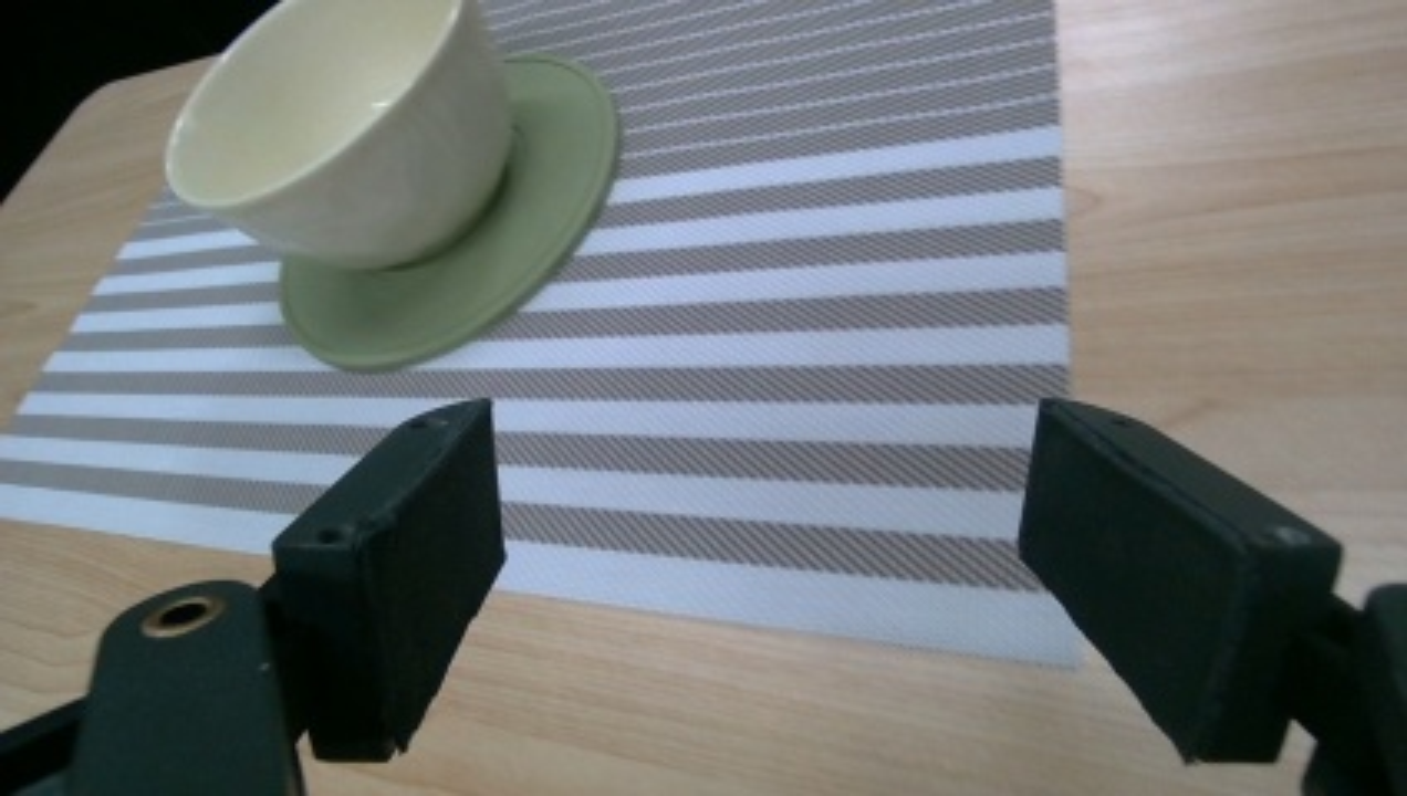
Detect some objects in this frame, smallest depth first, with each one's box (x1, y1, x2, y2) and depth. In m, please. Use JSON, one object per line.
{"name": "striped placemat", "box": [0, 0, 1078, 663], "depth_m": 0.201}
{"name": "green coaster", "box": [279, 56, 621, 371], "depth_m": 0.272}
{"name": "white ceramic bowl", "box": [166, 0, 511, 269], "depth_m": 0.303}

